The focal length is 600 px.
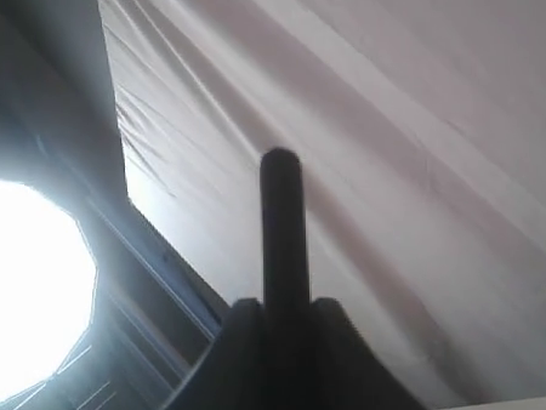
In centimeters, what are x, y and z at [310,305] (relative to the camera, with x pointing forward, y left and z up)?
(11.4, -0.7, -1.9)

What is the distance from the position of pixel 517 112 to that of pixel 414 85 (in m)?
0.119

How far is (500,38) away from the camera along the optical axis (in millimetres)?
508

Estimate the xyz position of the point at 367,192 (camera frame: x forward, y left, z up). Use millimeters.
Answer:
(859, -135, 18)

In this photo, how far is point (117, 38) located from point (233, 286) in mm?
983

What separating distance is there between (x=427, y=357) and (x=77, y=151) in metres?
2.618

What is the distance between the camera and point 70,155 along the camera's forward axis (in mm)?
3400

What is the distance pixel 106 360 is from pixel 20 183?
2255 mm

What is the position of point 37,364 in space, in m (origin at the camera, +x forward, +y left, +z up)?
(2.623, 1.016, -0.686)

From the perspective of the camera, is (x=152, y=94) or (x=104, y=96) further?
(x=104, y=96)

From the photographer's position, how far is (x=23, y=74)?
123.33 inches

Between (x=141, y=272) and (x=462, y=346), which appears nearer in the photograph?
(x=462, y=346)

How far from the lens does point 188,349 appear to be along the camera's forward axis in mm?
3638

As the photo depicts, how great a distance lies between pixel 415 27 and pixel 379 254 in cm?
46.5

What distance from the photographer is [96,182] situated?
3.344 m

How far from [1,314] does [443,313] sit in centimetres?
215.9

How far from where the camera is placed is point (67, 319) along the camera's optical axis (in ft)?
8.725

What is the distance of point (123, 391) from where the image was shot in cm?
449.3

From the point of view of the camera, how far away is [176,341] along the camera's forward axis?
3621 mm

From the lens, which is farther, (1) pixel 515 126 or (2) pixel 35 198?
(2) pixel 35 198

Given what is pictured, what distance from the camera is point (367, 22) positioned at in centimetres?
62.3

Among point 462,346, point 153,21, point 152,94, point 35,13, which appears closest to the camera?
point 462,346

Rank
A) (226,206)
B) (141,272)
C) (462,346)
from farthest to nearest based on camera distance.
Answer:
1. (141,272)
2. (226,206)
3. (462,346)
